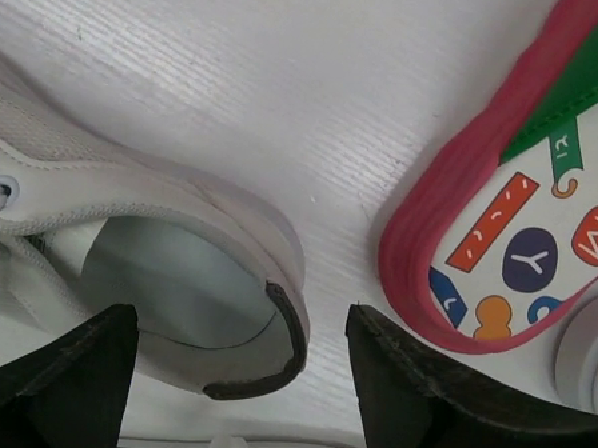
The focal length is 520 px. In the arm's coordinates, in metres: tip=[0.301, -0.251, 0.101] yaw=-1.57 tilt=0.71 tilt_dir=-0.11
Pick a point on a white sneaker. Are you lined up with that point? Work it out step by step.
White sneaker: pixel (98, 224)
Going straight down, the gripper lands at: (231, 269)
Offset right in the picture ≈ -0.040 m
Offset up in the picture ≈ 0.025 m
Picture right, in the arm's axes = (cos(yaw), sin(yaw)) = (cos(-1.57), sin(-1.57)) = (0.001, -1.000)
Picture up, in the arm's axes = (-sin(yaw), cos(yaw)) = (1.000, 0.001)
Move = offset right × picture right + offset up × picture up = -0.040 × (0.001, -1.000) + 0.025 × (1.000, 0.001) = (0.025, 0.040) m
New position = tip + move = (0.301, -0.251) + (0.025, 0.040) = (0.326, -0.211) m
Length of the move = √(0.025² + 0.040²) = 0.047 m
Lined up (within 0.02 m)? 0.047 ≥ 0.02, so no
